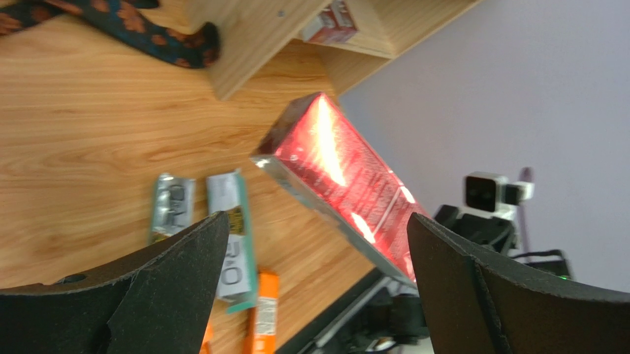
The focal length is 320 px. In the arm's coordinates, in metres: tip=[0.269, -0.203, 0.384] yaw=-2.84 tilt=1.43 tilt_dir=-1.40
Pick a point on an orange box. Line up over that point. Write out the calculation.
Orange box: at (263, 313)
Going straight down, the gripper lands at: (124, 303)
Gap right in the image ≈ 0.189 m
Gap up in the image ≈ 0.000 m
Image right, in the arm's axes = (cos(yaw), sin(yaw)) = (cos(-2.84), sin(-2.84)) = (-0.955, -0.297)
Image up, in the arm's axes = (-sin(yaw), cos(yaw)) = (0.297, -0.955)
Move = gap right × image right + gap up × image up = 0.189 × (-0.955, -0.297) + 0.000 × (0.297, -0.955) = (-0.180, -0.056) m
New position = tip + move = (0.269, -0.203) + (-0.180, -0.056) = (0.089, -0.259) m
Distance to move = √((-0.180)² + (-0.056)²) = 0.189 m
Lined up already (within 0.02 m)? 0.189 ≥ 0.02, so no
